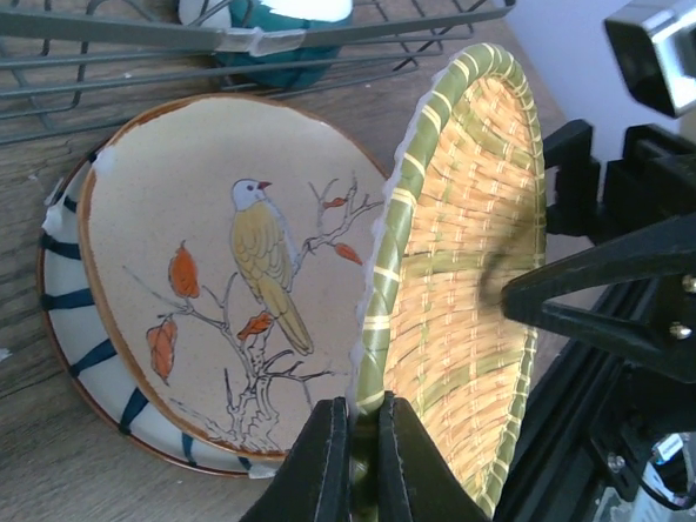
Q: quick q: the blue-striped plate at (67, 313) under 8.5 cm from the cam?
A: No
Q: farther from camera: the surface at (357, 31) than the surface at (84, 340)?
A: Yes
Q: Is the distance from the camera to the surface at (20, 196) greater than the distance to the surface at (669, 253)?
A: Yes
